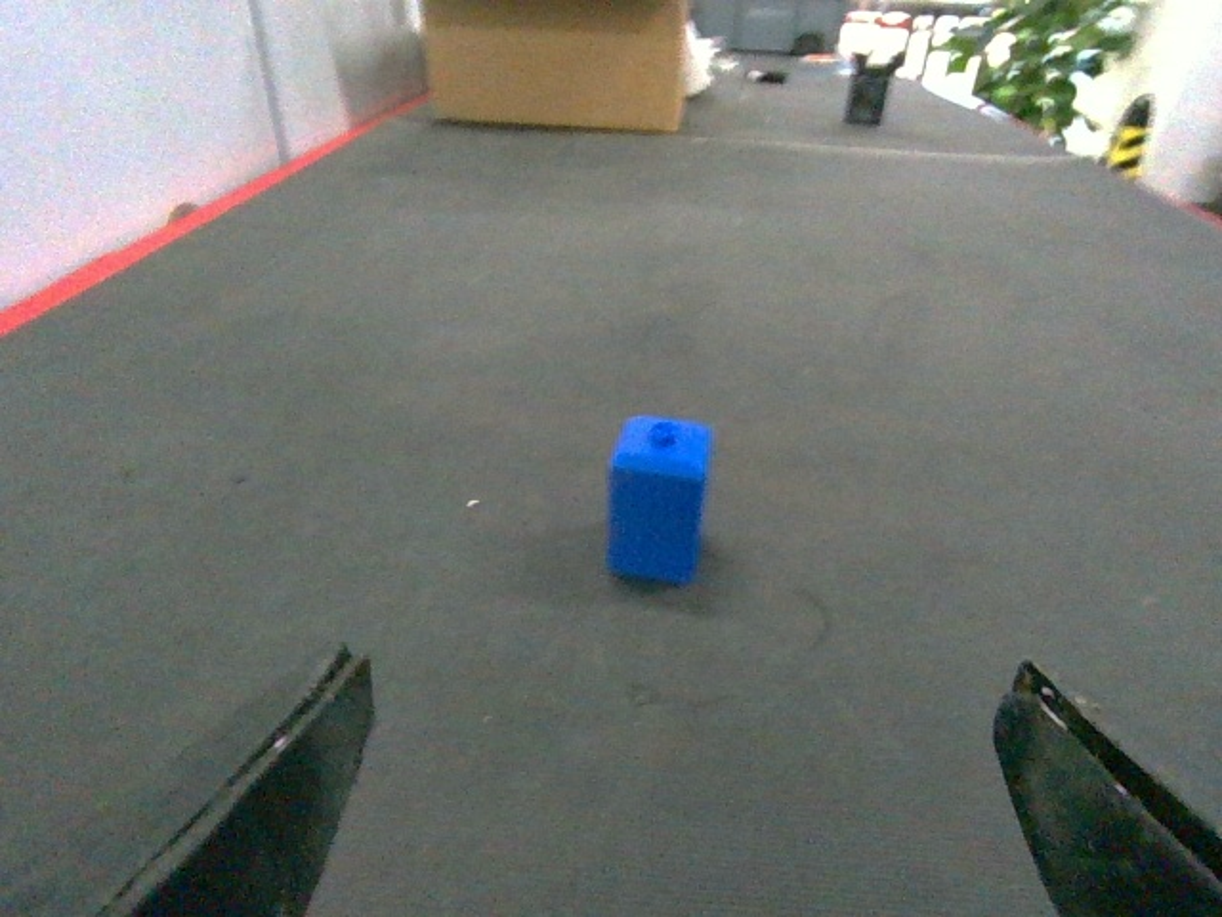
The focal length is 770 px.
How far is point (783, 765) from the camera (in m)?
0.315
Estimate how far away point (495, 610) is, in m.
0.381
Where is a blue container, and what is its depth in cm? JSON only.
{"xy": [659, 459], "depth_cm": 36.6}
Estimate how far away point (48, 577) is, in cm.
39.2
